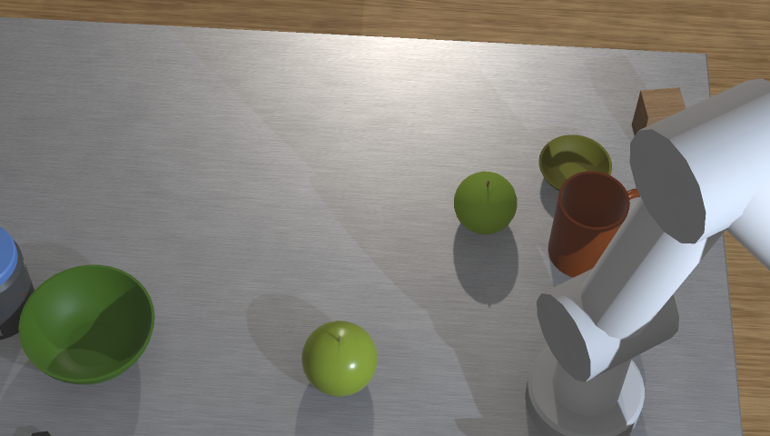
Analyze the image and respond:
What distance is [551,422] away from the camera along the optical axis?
4.735 ft

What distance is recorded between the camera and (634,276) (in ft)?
3.893

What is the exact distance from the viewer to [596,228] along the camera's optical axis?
149.7 cm

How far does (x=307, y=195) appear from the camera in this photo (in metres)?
1.633

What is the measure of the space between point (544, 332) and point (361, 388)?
0.208 metres

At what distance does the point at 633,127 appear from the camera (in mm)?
1691

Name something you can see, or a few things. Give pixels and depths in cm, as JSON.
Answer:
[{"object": "mug", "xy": [591, 209], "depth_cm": 159.1}]

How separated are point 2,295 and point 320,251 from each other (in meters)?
0.346

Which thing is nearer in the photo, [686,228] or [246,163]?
[686,228]

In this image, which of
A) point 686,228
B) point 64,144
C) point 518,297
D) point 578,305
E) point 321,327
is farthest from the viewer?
point 64,144

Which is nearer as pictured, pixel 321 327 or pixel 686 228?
pixel 686 228

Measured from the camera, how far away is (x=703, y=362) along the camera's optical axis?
4.996 ft

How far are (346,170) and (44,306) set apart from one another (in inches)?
14.70

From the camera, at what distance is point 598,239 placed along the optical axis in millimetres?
1512

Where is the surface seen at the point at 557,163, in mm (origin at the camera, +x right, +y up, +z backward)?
(199, 62, -1660)

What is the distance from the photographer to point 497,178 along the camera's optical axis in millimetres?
1576

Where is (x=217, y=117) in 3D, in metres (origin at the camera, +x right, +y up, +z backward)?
(-0.197, 0.118, -1.693)

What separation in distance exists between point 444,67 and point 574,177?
282mm
